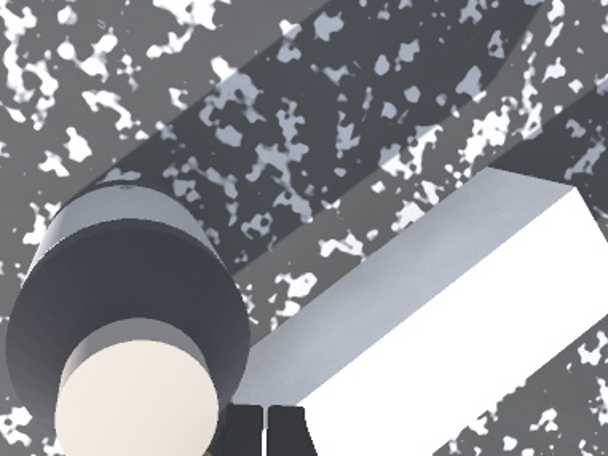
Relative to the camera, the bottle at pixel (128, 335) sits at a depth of 0.13 metres.
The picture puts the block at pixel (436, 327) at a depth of 0.22 metres.
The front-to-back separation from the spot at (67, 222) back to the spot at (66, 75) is 0.04 metres.
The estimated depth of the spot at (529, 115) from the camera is 0.28 metres.
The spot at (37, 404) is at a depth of 0.16 metres.
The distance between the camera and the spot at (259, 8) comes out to 0.25 metres.
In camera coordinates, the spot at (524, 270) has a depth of 0.23 metres.
